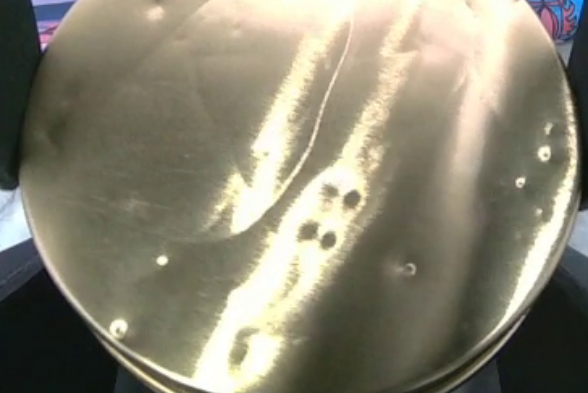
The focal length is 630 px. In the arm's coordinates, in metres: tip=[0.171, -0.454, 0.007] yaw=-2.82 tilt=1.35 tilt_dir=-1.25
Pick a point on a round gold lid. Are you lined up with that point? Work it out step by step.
Round gold lid: pixel (312, 232)
Spot straight below the gripper: (316, 213)
Error right in the image ~ 0.001 m
Error up in the image ~ -0.025 m
Image right, in the arm's axes = (cos(yaw), sin(yaw)) = (cos(-2.82), sin(-2.82)) = (-0.949, -0.316)
Image up, in the arm's axes = (-sin(yaw), cos(yaw)) = (0.316, -0.949)
Move = error right * image right + error up * image up = 0.001 * (-0.949, -0.316) + (-0.025) * (0.316, -0.949) = (-0.009, 0.023) m
Goal = tip + move = (0.171, -0.454) + (-0.009, 0.023) = (0.162, -0.431) m
Length of the move = sqrt((-0.009)**2 + 0.023**2) = 0.025 m
Lined up (within 0.02 m)? 0.025 >= 0.02, so no
